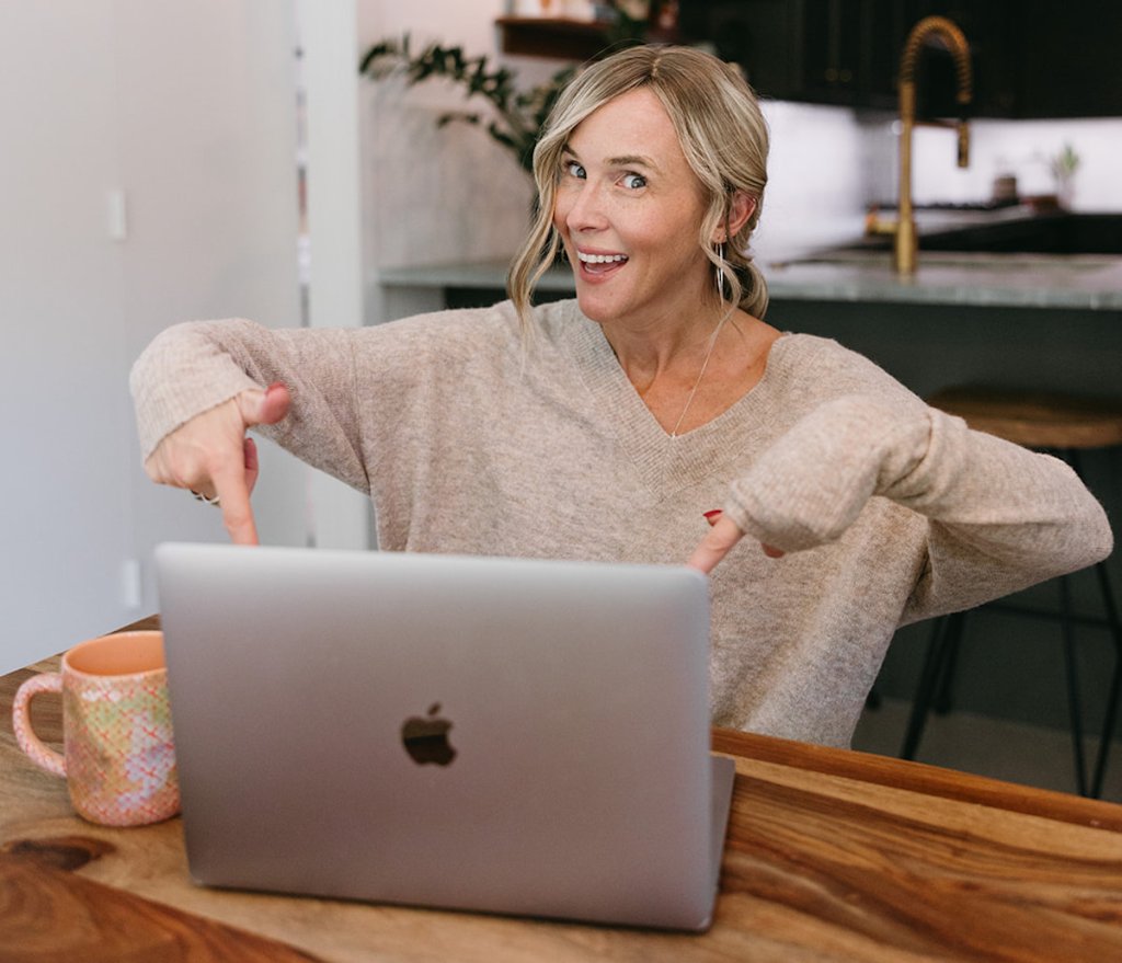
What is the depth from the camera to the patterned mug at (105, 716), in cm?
93.6
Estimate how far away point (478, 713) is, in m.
0.796
